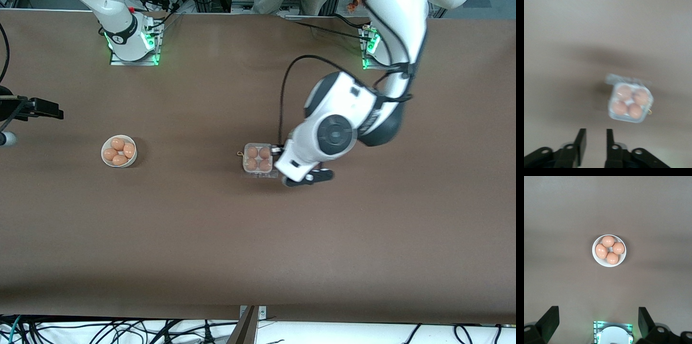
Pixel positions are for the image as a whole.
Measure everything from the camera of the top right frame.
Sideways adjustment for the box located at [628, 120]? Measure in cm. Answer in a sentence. The sideways correction needed to align the end effector with the box located at [628, 120] is 8 cm right.
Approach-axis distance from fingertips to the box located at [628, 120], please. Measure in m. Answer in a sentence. The axial distance from the jaws to the box located at [628, 120] is 0.23 m.
